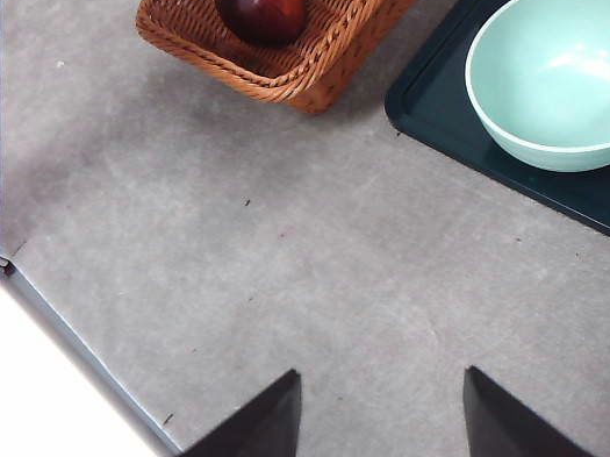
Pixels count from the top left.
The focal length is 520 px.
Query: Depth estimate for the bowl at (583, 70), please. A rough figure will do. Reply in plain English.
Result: It's roughly 13 in from the lens.
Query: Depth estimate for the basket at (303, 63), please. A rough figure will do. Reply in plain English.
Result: It's roughly 13 in from the lens.
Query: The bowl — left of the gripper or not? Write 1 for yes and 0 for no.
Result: 0
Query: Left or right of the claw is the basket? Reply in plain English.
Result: Left!
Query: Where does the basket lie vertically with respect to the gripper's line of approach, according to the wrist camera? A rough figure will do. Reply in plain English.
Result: Moving 3 in up aligns it.
